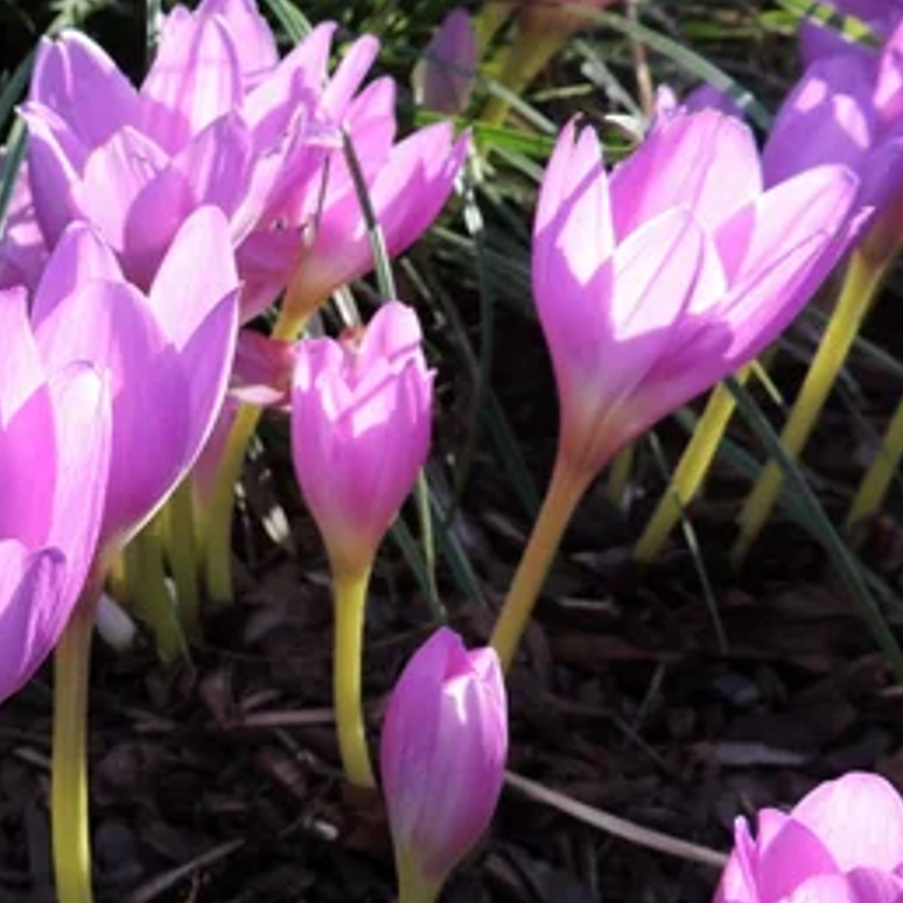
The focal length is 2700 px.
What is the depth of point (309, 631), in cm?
52.4
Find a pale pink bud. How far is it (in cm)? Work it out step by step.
Pixel: (362, 432)
Edges: (341, 572), (383, 306)
Apparent span = √((383 - 341)² + (572 - 306)²) = 269 px
Actual span ≈ 4.2 cm
Depth = focal length · actual span / apparent span = 2700 · 4.2 / 269 = 42.2 cm
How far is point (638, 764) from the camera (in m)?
0.503
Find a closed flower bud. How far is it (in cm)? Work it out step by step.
Pixel: (442, 754)
Edges: (428, 887), (456, 635)
Apparent span = √((456 - 428)² + (887 - 635)²) = 254 px
Actual span ≈ 3.7 cm
Depth = focal length · actual span / apparent span = 2700 · 3.7 / 254 = 39.3 cm
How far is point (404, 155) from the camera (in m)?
0.438
